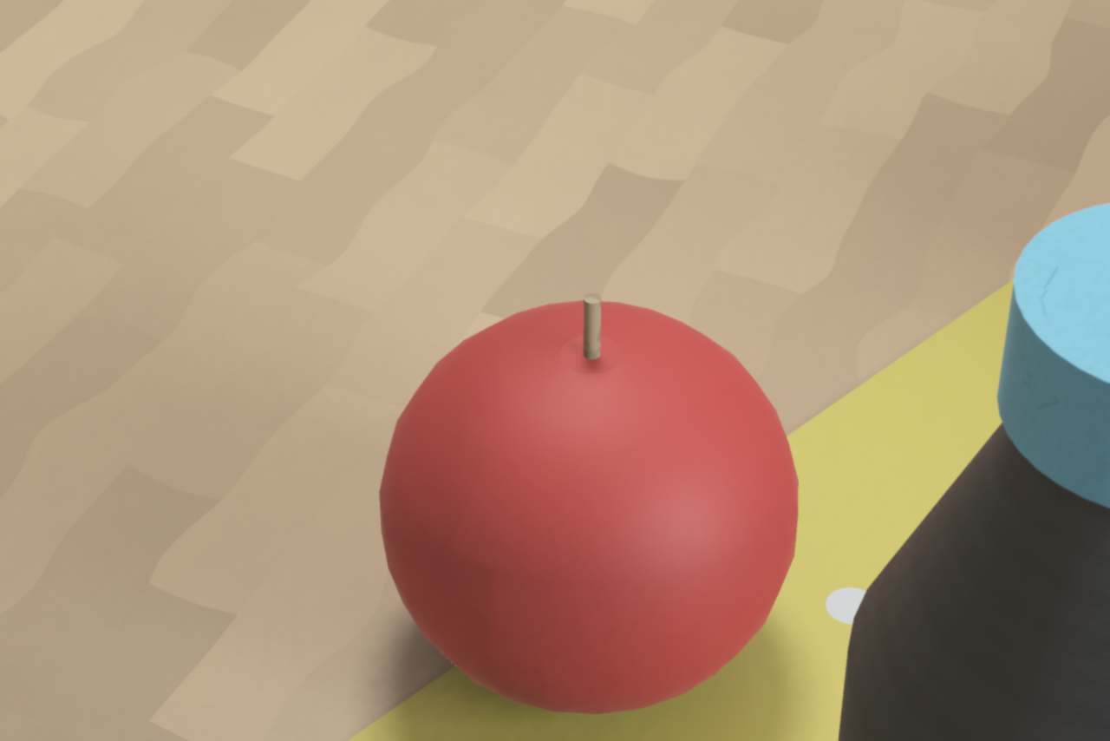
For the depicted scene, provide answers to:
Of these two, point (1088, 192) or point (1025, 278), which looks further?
point (1088, 192)

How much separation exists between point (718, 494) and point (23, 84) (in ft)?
0.77

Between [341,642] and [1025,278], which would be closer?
[1025,278]

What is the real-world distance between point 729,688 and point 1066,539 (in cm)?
17.6

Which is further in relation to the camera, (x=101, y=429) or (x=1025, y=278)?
(x=101, y=429)

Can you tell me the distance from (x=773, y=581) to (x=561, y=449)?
0.133 ft

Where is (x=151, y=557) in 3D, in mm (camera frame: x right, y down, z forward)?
(-67, 31, 418)

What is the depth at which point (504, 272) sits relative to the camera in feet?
1.58

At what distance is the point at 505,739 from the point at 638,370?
64mm

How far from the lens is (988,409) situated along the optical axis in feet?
1.47

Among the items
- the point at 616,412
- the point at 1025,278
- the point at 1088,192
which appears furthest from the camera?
the point at 1088,192

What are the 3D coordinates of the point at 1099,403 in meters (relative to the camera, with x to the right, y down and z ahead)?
(0.046, 0.003, 0.212)

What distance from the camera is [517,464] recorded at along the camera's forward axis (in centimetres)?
35.5

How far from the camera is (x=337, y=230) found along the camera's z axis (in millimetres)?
492

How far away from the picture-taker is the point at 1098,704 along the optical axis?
0.737ft

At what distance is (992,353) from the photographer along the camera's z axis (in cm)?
46.2

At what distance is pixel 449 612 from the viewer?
0.36 metres

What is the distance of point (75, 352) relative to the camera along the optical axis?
0.46 meters

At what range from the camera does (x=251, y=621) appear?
0.41 meters

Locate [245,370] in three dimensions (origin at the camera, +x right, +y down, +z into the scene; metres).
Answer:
(-0.056, 0.000, 0.457)

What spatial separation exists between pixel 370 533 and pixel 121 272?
91mm

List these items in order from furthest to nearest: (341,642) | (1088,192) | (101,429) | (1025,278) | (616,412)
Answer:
(1088,192)
(101,429)
(341,642)
(616,412)
(1025,278)

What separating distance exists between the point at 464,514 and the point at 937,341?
138 mm
